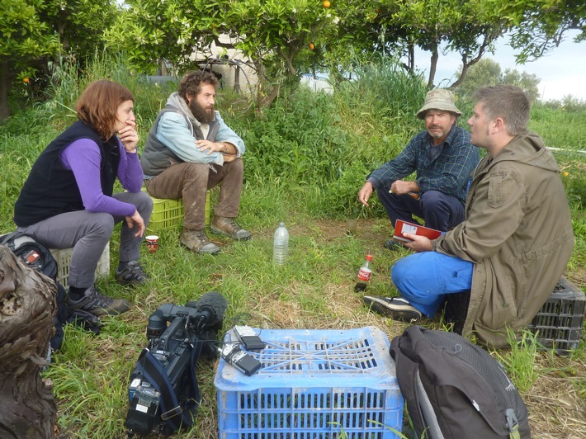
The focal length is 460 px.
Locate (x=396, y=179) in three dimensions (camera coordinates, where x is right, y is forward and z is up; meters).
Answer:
(0.97, 4.33, 0.37)

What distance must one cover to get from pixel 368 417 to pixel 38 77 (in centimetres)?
842

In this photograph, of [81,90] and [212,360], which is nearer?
[212,360]

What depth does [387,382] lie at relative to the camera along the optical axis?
1.96m

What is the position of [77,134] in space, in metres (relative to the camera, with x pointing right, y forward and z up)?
(-1.33, 2.86, 0.53)

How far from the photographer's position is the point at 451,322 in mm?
3053

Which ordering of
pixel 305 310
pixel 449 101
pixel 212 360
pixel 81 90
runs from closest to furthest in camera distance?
pixel 212 360 → pixel 305 310 → pixel 449 101 → pixel 81 90

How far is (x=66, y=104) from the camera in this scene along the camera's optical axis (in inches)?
258

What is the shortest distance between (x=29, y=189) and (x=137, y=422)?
1.70m

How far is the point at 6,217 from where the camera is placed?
430cm

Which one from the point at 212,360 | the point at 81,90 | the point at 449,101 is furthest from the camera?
the point at 81,90

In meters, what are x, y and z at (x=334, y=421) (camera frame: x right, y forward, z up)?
(0.18, 2.01, -0.87)

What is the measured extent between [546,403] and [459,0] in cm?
734

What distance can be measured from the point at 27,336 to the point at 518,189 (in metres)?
2.42

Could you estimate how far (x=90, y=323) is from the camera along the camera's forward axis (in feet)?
9.35

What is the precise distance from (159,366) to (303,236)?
2670 mm

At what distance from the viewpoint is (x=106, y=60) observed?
686cm

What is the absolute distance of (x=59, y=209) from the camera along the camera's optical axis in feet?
9.66

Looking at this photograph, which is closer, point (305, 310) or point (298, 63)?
point (305, 310)

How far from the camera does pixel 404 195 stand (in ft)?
14.0

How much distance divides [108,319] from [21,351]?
133 cm

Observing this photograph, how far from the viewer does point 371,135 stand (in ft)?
20.9
